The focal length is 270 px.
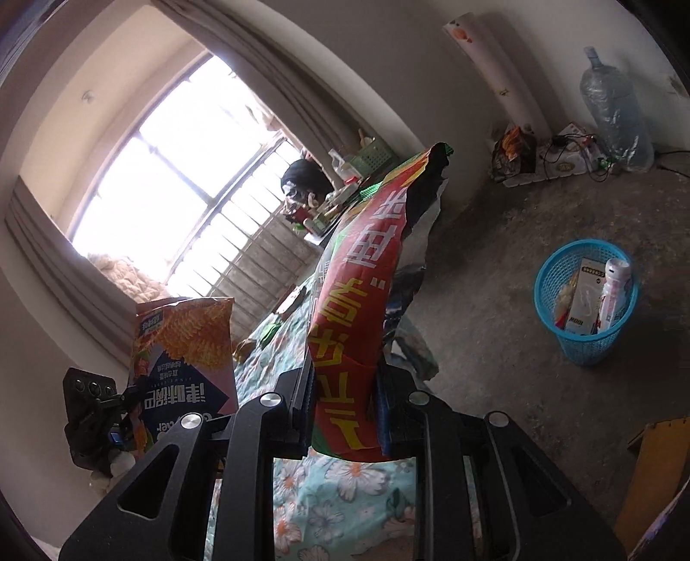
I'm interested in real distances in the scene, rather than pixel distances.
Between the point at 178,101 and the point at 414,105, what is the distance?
2.328 meters

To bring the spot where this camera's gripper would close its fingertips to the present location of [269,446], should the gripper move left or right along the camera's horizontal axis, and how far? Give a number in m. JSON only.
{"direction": "left", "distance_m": 0.022}

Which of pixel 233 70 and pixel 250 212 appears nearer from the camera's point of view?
pixel 233 70

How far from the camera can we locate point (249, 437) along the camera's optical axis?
0.061 m

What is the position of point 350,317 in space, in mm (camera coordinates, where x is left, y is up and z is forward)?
(-3, -12, 100)

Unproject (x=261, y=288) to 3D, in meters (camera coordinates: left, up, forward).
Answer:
(0.801, -0.038, 2.555)

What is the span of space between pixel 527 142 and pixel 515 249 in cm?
51.0

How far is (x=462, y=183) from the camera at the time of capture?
1.215 meters

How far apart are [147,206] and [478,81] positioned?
2.907 m

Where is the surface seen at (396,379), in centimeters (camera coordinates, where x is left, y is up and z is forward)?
(-2.0, -3.5, 9.3)

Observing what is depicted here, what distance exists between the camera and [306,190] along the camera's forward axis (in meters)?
1.581

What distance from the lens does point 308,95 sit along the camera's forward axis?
1.190 meters

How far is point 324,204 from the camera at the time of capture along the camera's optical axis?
1380 mm

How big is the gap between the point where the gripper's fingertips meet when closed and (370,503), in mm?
174

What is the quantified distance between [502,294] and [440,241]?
1.705ft

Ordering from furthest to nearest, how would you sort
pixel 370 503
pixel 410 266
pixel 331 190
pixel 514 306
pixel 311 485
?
pixel 331 190 > pixel 514 306 > pixel 311 485 > pixel 370 503 > pixel 410 266

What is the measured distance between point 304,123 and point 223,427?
1526mm

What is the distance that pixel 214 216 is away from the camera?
7.223 ft

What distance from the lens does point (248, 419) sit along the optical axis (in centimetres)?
6.8

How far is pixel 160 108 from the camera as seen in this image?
174.9 cm

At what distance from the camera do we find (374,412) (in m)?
0.090

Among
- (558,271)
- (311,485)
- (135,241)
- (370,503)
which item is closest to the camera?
(370,503)

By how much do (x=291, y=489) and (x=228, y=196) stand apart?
7.924 ft

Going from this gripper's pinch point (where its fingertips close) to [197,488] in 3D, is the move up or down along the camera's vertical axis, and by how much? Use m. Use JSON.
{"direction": "down", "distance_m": 0.017}

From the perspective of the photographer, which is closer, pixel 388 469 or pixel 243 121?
pixel 388 469

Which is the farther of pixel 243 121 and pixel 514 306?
pixel 243 121

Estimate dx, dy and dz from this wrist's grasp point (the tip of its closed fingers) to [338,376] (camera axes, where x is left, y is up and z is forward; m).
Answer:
(0.002, 0.002, -0.031)
